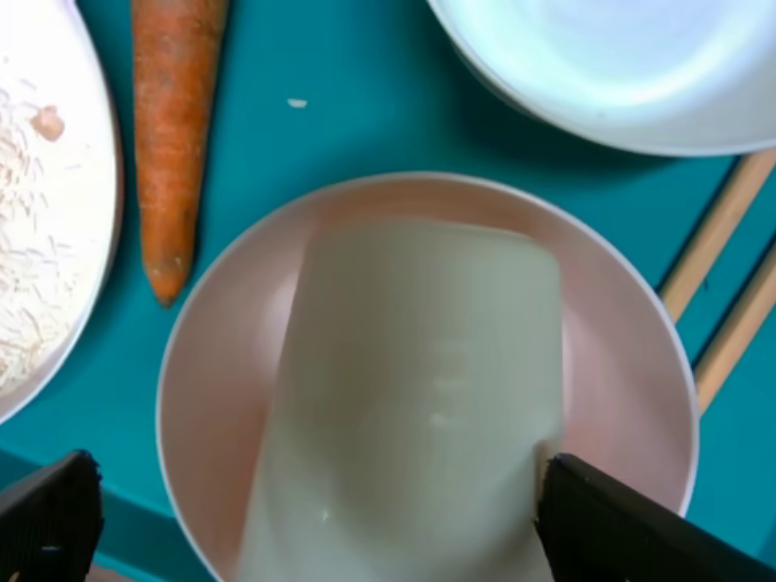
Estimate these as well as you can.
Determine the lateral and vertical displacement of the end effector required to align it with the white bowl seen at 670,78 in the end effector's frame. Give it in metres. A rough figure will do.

right by 0.10 metres; up by 0.06 metres

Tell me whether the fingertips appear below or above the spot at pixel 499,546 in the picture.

above

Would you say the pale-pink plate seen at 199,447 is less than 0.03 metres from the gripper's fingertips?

no

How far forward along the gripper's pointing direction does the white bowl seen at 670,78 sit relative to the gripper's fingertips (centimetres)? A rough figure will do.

8 centimetres

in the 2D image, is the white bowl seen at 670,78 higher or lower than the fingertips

higher

